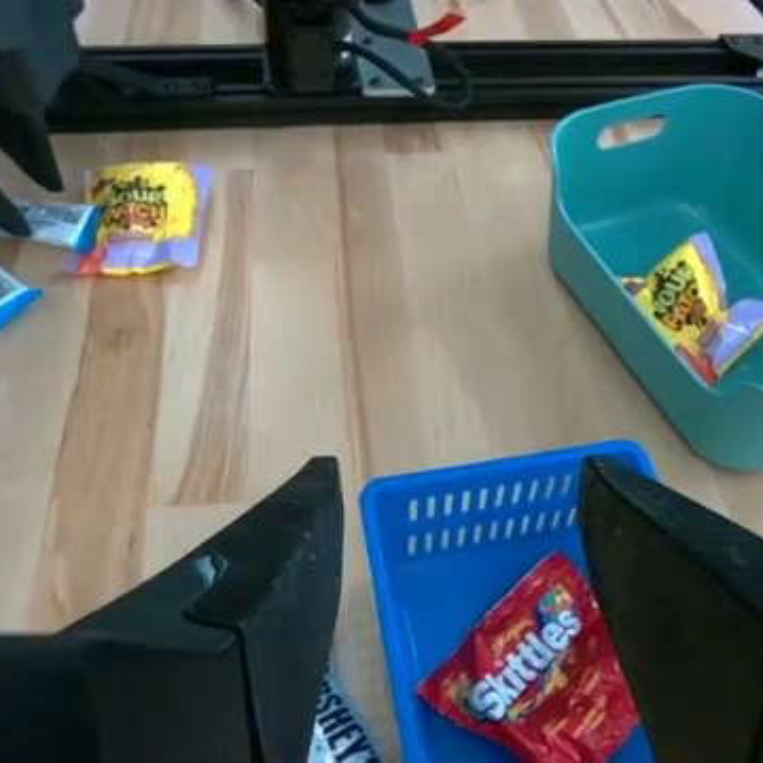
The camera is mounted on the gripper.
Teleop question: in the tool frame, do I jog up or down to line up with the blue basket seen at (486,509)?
down

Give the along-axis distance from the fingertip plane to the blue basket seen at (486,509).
roughly 14.6 cm

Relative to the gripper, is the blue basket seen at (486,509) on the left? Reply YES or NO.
NO

